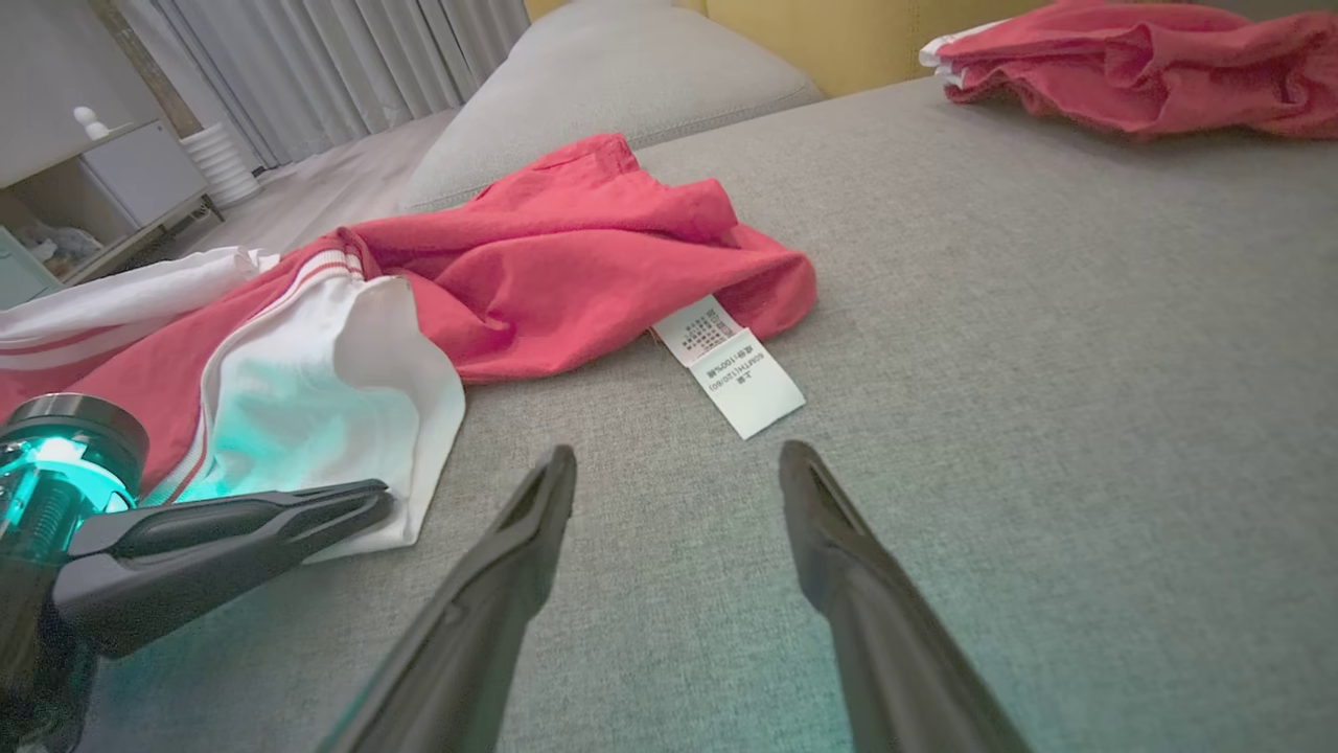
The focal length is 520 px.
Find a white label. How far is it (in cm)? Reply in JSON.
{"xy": [750, 388], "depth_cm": 17.1}
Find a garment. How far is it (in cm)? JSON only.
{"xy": [290, 390], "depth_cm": 17.9}
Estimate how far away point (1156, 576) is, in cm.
11.9
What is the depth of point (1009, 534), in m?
0.131
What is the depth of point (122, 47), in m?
2.299
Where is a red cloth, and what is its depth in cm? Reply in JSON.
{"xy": [1145, 69], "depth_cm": 20.0}
